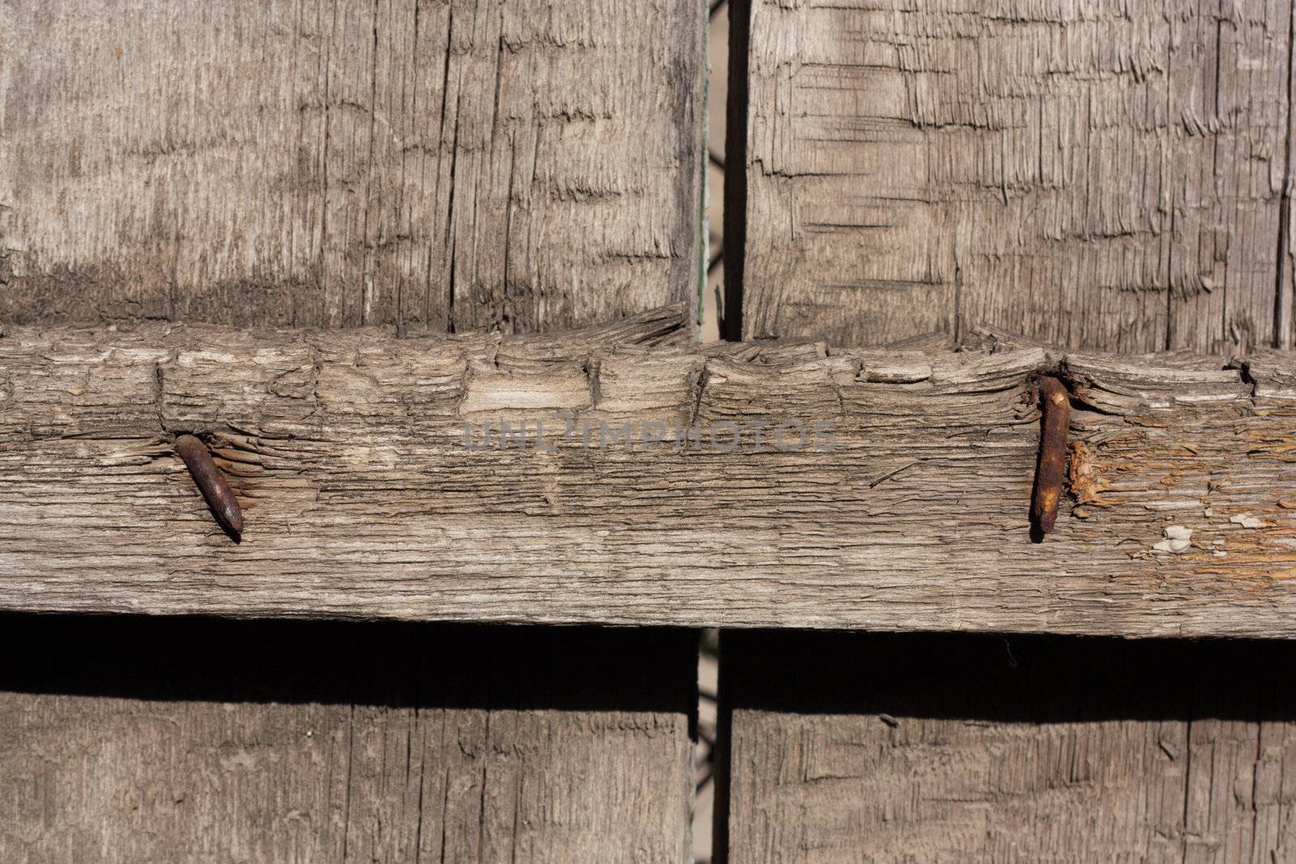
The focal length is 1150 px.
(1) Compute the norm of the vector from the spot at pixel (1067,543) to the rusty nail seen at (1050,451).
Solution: About 1.6 centimetres apart.
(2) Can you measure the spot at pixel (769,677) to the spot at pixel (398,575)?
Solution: Somewhere around 7.4 centimetres.
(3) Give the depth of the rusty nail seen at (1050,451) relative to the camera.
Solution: It's roughly 19.3 centimetres from the lens.
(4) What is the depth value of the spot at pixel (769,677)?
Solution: 22.1 centimetres.
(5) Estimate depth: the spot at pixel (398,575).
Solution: Looks like 19.7 centimetres.
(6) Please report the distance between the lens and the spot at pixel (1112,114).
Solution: Roughly 21.1 centimetres from the viewpoint.
